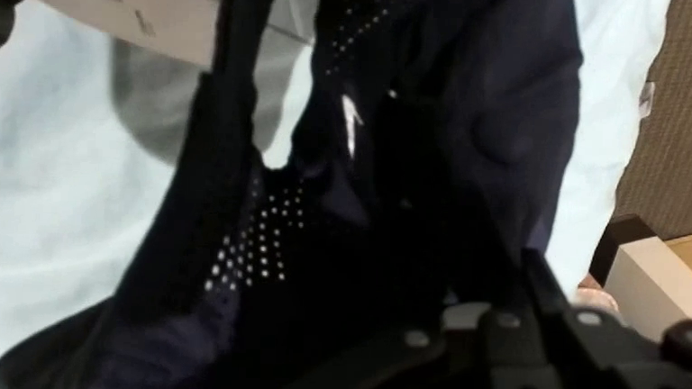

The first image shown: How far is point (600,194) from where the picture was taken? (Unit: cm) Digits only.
55.5
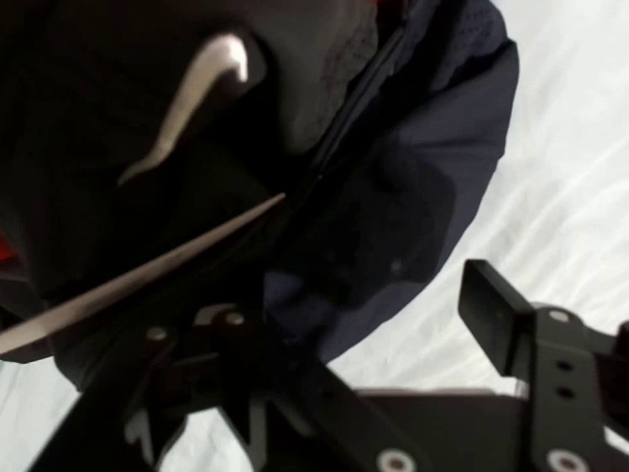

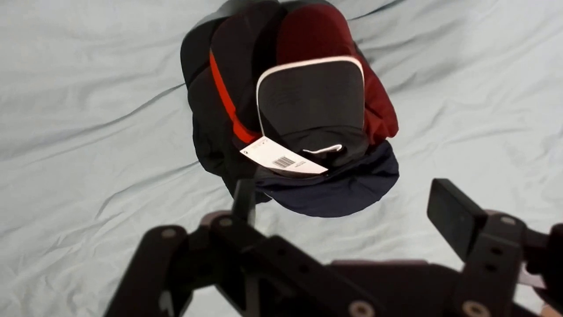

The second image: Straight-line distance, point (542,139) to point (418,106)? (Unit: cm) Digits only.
27.3
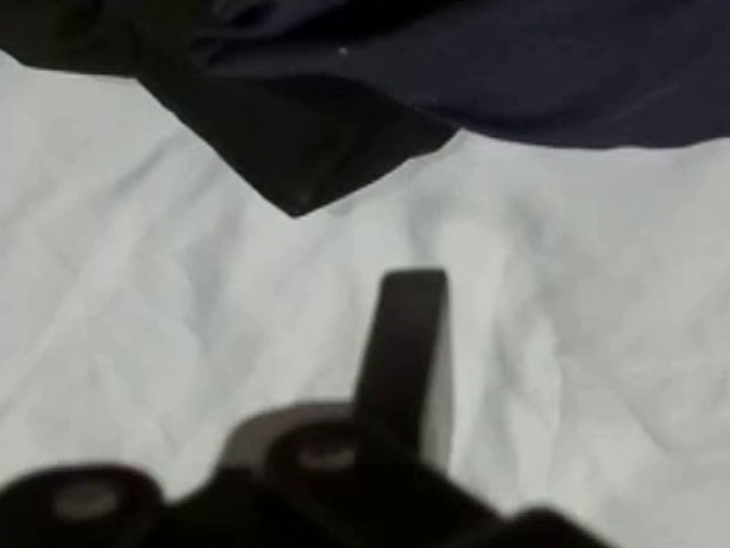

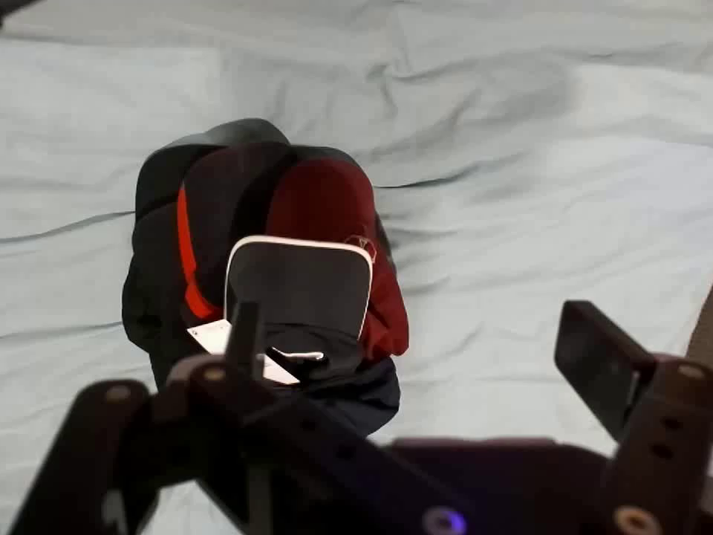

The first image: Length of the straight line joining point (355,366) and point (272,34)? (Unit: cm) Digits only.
29.8
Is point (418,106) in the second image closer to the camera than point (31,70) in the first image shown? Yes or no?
yes
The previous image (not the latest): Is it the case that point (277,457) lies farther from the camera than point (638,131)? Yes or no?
no
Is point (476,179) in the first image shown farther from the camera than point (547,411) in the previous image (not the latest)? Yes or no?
no
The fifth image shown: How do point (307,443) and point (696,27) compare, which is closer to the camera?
point (307,443)
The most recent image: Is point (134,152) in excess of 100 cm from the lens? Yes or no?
no
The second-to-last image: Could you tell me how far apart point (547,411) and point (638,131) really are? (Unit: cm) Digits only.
29.8
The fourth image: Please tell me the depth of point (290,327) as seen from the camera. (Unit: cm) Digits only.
54.2
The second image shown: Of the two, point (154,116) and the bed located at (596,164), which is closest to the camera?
point (154,116)
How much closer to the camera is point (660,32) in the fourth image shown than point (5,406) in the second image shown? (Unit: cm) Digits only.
9.8
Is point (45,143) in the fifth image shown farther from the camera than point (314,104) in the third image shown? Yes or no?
yes
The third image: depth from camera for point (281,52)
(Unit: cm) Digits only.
39.1
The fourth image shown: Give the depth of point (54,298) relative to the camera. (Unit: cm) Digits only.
53.8
